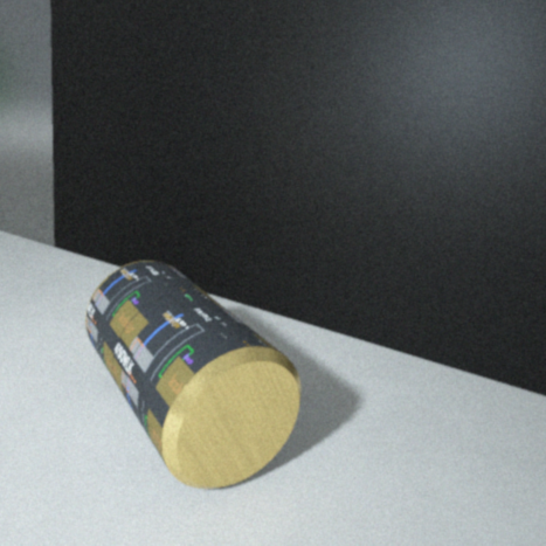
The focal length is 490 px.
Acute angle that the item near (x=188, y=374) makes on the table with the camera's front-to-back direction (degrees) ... 37 degrees
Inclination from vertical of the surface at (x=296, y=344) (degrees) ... 90 degrees
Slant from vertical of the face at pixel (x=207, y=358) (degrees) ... 65 degrees
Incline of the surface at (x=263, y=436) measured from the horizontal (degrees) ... 90 degrees
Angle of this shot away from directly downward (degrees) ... 72 degrees
